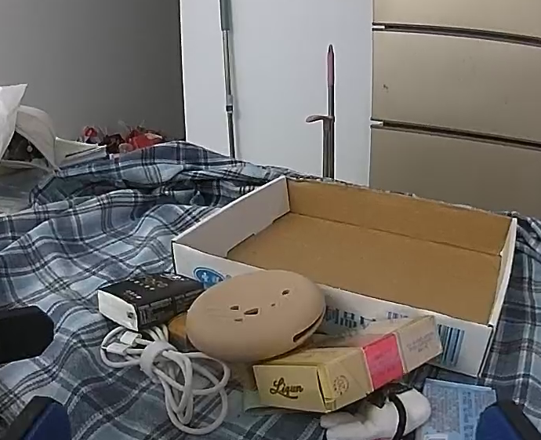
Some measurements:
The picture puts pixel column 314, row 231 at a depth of 0.48 m.
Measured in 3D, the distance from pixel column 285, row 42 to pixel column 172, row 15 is 2.29 m.
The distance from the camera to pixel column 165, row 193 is 0.55 m.
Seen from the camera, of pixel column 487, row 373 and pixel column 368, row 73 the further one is pixel column 368, row 73.
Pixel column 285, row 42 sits 1.78 m from the camera.
